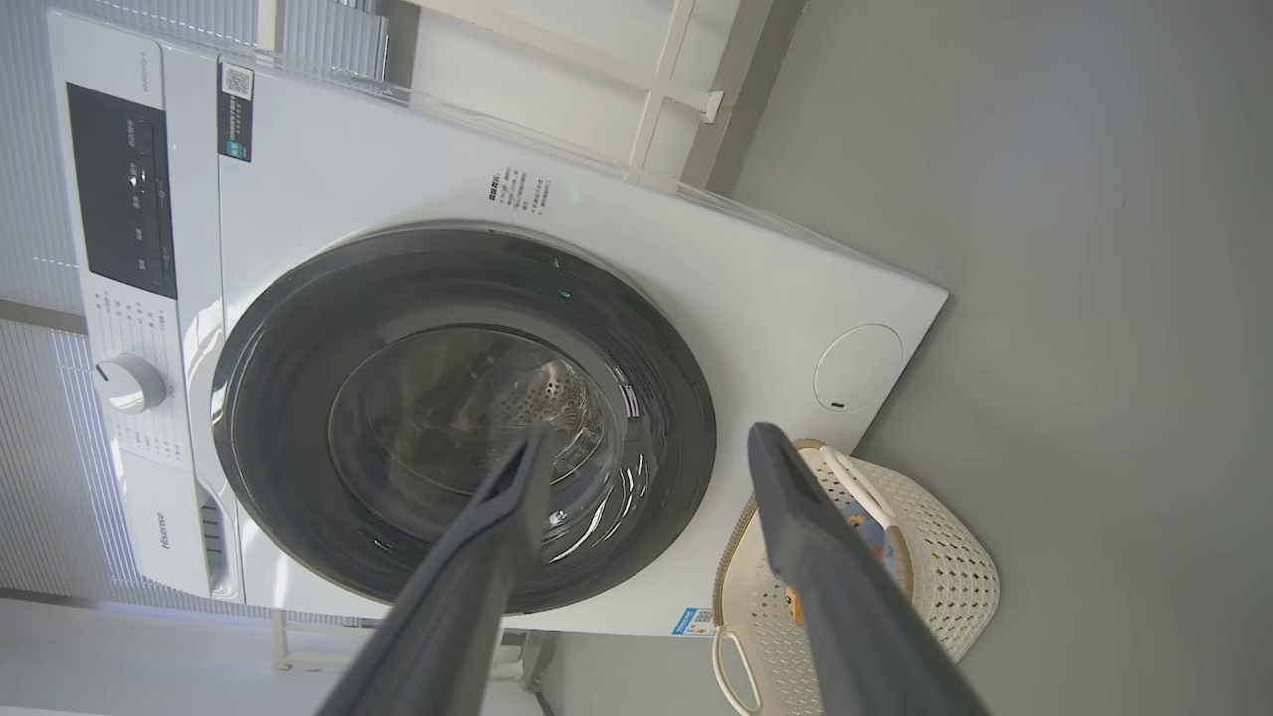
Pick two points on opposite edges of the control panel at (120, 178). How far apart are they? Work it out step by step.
Actual size: about 14.7 cm
Endpoints: (116, 96), (127, 284)
Size in the image = sqrt((127 - 116)^2 + (284 - 96)^2) = 188 px
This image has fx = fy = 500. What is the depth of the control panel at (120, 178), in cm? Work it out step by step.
Distance from the camera = focal length * actual size / size in the image = 500 * 14.7 / 188 = 39.1 cm
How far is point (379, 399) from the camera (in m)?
0.495
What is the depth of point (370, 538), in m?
0.534
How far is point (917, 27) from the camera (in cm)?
70.1
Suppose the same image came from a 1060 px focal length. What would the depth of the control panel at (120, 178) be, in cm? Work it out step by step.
Distance from the camera = focal length * actual size / size in the image = 1060 * 14.7 / 188 = 82.9 cm
